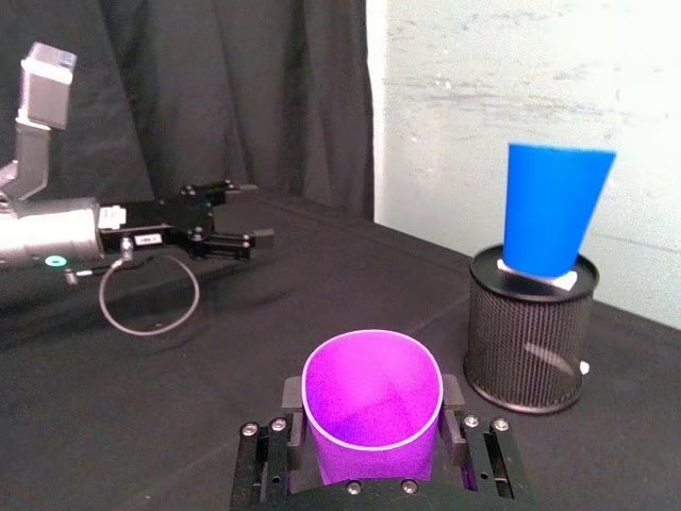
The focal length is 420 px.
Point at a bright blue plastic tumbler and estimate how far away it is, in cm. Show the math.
Pixel: (557, 183)
Opposite edges: (553, 275), (562, 148)
Size in pixels = √((562 − 553)² + (275 − 148)²) = 127 px
True size ≈ 8.1 cm
Depth = focal length × true size / size in pixels = 420 × 8.1 / 127 = 26.8 cm
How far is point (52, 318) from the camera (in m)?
0.46
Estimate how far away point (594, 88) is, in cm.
62.5
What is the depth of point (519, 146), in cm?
25.7
